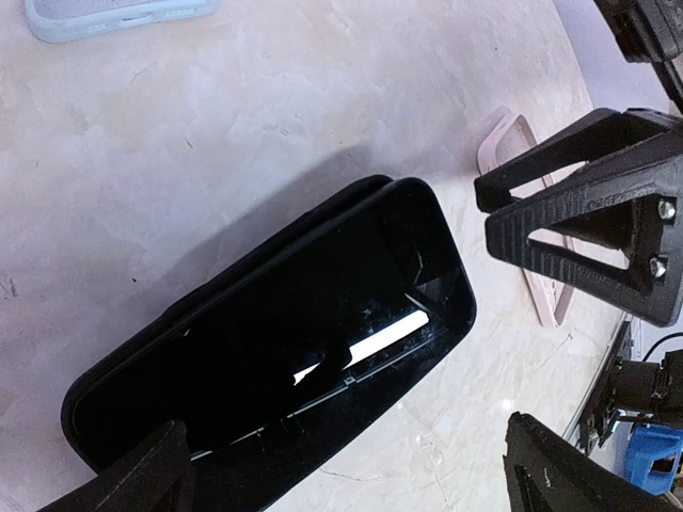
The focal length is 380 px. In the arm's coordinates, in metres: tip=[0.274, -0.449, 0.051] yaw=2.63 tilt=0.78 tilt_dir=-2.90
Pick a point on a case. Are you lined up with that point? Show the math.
Case: at (56, 20)
Where the gripper would land, going straight down: (297, 415)
Error right in the image ~ -0.085 m
Error up in the image ~ 0.125 m
Image right, in the arm's axes = (cos(yaw), sin(yaw)) = (cos(2.63), sin(2.63)) = (-0.872, 0.490)
Image up, in the arm's axes = (-sin(yaw), cos(yaw)) = (-0.490, -0.872)
Move = error right * image right + error up * image up = -0.085 * (-0.872, 0.490) + 0.125 * (-0.490, -0.872) = (0.013, -0.151) m
Target = tip + move = (0.274, -0.449) + (0.013, -0.151) = (0.287, -0.600) m
Length of the move = sqrt(0.013**2 + (-0.151)**2) = 0.152 m
Lined up (within 0.02 m)? 0.152 >= 0.02, so no
